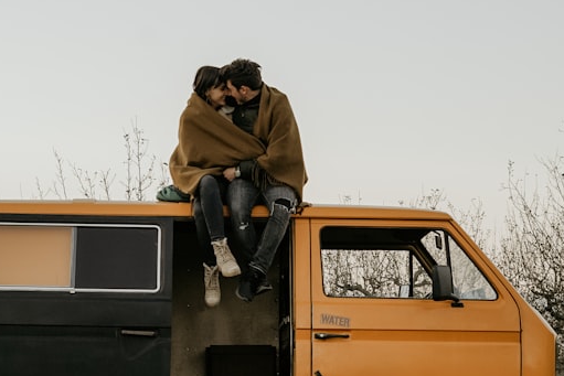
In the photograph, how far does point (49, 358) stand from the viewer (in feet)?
26.9

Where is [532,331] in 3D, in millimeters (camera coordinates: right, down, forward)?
(1852, 1063, 8522)

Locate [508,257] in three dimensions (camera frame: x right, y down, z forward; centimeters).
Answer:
(363, 112, 1852)

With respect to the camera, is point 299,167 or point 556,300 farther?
point 556,300

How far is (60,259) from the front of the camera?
8.33m

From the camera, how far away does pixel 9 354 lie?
8.16 m

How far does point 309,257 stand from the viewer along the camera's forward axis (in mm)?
8506

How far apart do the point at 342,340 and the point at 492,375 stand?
3.74ft

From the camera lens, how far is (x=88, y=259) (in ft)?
27.4

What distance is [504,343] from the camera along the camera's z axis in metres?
8.47

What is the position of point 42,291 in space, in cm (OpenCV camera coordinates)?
(-175, 76, 827)

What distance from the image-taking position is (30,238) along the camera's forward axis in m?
8.38

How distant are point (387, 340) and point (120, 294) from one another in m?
1.98

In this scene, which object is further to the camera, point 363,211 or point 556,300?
point 556,300

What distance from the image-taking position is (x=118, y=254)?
836 centimetres

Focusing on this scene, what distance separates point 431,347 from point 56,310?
108 inches

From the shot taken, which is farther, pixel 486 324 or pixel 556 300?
pixel 556 300

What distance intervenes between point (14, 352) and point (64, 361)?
1.19 ft

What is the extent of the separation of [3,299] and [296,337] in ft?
7.02

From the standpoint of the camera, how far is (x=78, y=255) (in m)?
8.34

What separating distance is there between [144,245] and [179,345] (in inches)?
58.5
